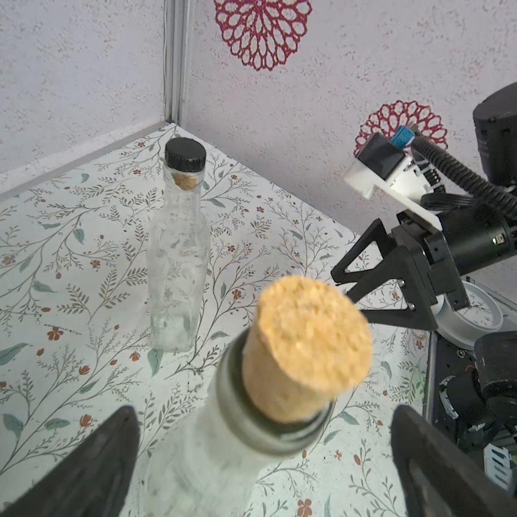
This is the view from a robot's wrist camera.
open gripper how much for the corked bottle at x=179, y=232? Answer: 5.0 cm.
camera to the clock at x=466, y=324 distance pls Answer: 49.2 cm.
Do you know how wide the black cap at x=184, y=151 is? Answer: 2.8 cm.
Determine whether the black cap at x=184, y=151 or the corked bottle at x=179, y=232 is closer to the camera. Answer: The black cap.
